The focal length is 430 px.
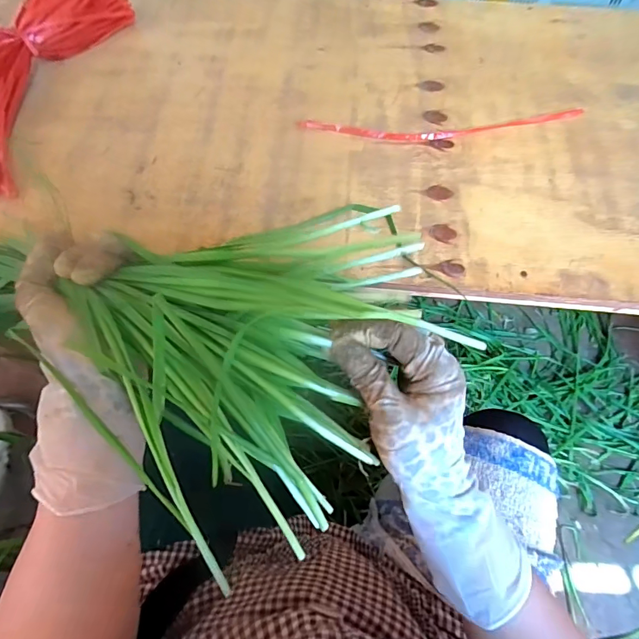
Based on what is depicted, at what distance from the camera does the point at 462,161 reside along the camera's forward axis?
464 millimetres

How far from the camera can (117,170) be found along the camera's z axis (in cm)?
44.5

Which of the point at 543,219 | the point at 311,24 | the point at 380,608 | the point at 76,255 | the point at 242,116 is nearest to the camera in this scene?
the point at 76,255

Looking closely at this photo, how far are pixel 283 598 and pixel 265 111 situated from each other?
49.1cm

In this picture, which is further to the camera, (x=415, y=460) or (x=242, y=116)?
(x=242, y=116)

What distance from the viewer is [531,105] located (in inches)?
19.80

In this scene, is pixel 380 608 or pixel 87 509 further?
pixel 380 608

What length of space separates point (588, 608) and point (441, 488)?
0.832 metres

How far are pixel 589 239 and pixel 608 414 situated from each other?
716mm

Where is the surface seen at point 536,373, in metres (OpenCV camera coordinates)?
(0.504, 0.126, 0.999)

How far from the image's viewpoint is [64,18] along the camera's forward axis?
49.1cm

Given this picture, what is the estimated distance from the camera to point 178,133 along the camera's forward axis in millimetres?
470

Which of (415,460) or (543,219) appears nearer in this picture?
(415,460)

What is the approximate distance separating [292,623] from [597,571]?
2.788 feet

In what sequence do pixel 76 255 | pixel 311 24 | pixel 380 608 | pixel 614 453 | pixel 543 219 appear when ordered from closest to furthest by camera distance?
pixel 76 255
pixel 380 608
pixel 543 219
pixel 311 24
pixel 614 453

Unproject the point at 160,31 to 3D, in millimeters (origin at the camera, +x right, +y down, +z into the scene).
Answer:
(-200, -363, 541)

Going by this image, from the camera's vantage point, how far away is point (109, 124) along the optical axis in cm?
47.3

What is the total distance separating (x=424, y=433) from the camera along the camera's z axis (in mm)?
247

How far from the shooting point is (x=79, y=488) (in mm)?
264

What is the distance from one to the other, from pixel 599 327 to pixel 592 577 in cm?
55.6

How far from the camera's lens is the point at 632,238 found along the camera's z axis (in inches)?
16.80

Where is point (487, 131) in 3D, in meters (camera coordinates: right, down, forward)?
(0.189, -0.211, 0.482)

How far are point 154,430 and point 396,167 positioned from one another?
0.355m
